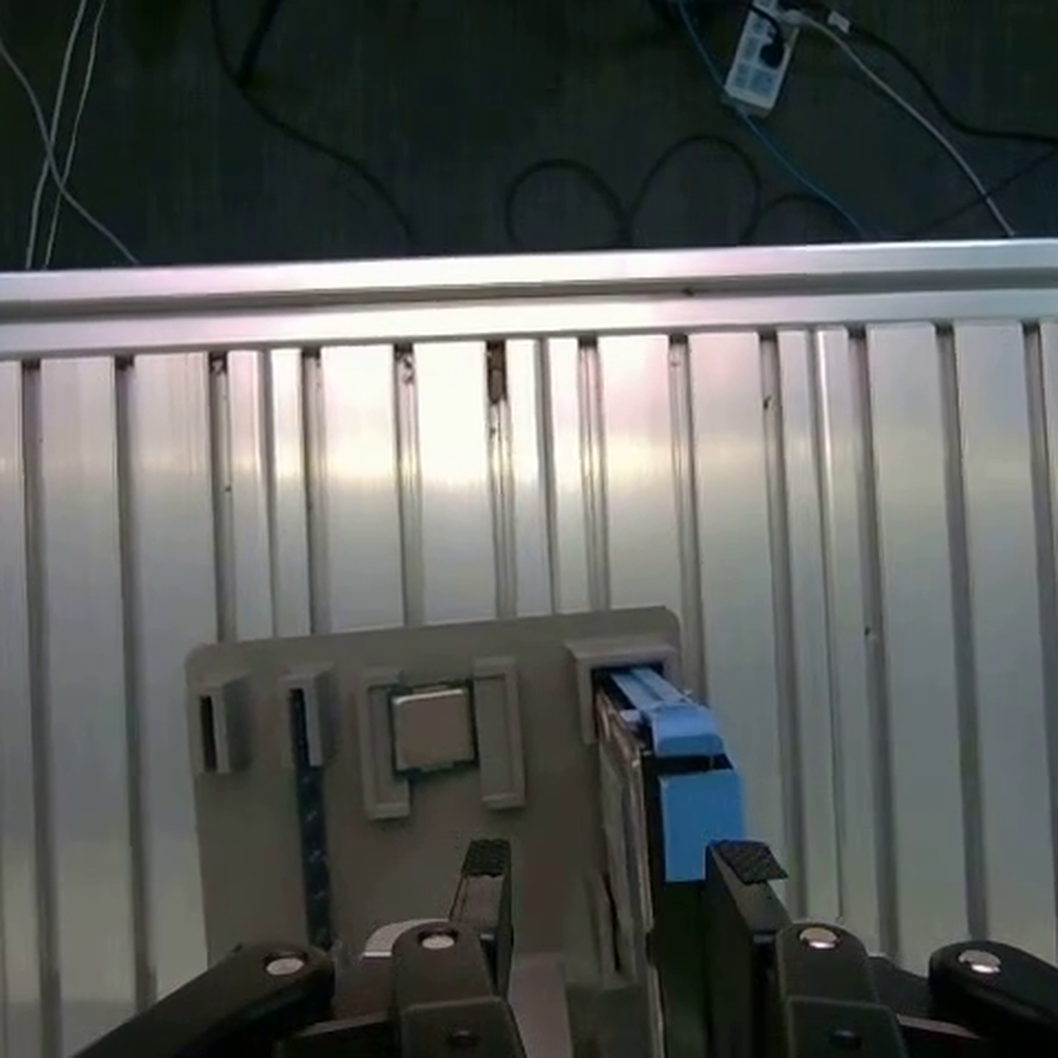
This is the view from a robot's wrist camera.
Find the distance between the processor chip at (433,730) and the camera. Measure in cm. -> 35.5
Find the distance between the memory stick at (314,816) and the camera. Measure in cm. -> 34.8
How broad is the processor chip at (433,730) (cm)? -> 3.2
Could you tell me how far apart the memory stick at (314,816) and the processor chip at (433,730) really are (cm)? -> 5.8
